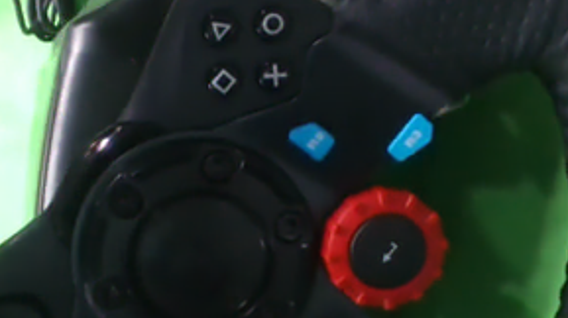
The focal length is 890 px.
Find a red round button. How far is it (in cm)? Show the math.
Position in the image: (397, 260)
Endpoints: (340, 208), (428, 287)
Size in the image = sqrt((428 - 340)^2 + (287 - 208)^2) = 118 px
Physical size: about 3.6 cm
Depth = focal length * physical size / size in the image = 890 * 3.6 / 118 = 27.2 cm
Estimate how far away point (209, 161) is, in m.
0.253
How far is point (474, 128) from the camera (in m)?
0.369
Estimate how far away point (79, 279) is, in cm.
26.0
